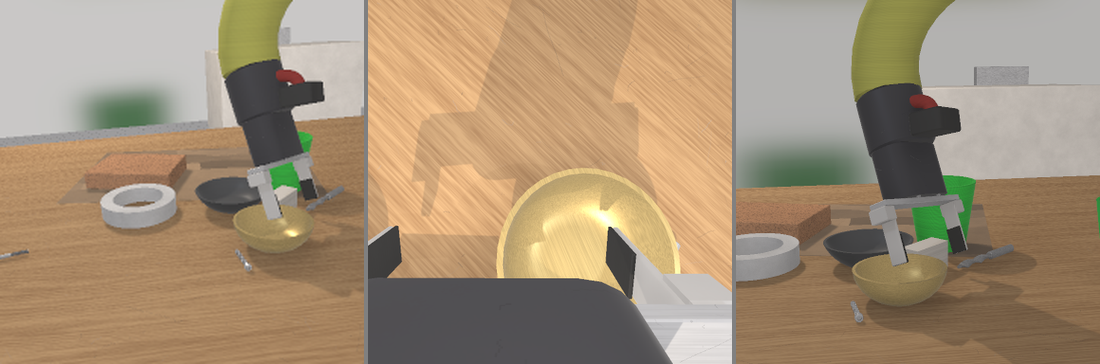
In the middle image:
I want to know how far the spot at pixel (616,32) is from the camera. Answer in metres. 0.205m.
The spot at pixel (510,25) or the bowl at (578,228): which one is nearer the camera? The bowl at (578,228).
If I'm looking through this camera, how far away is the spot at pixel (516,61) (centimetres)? 18.0cm.
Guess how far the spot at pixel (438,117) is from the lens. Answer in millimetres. 159mm.
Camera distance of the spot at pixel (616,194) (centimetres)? 15.1cm.
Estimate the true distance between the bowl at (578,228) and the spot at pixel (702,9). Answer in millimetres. 218mm.
